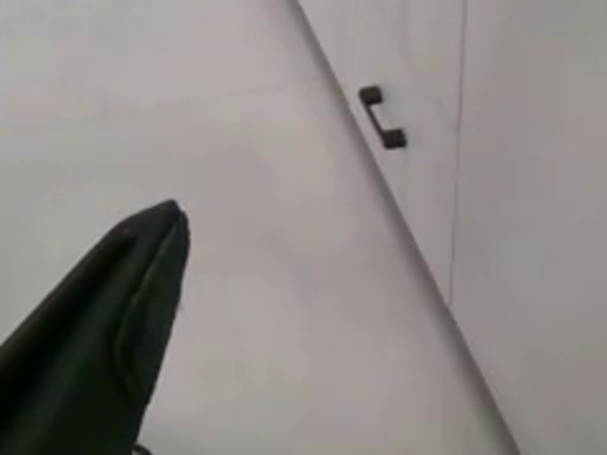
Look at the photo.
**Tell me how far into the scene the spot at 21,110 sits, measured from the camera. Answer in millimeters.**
That's 1390 mm.

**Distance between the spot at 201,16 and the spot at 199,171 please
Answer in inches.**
Somewhere around 16.4 in.

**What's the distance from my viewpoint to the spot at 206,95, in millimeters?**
That's 1325 mm.

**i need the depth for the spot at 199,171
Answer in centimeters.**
The camera is 119.8 cm from the spot at 199,171.

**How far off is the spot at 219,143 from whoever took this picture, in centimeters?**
Around 123.7 cm.

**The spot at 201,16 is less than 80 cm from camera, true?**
No.

